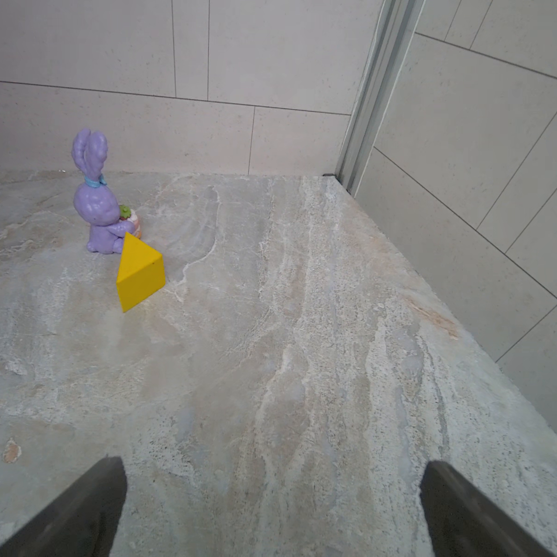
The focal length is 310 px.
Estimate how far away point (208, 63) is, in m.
0.35
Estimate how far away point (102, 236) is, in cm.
26.1
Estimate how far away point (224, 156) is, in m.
0.42
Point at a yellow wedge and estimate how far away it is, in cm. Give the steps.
Pixel: (139, 275)
Endpoints: (118, 270), (165, 279)
Size in the image = √((165 − 118)² + (279 − 270)²) = 48 px
True size ≈ 3.7 cm
Depth = focal length × true size / size in the image = 310 × 3.7 / 48 = 23.9 cm
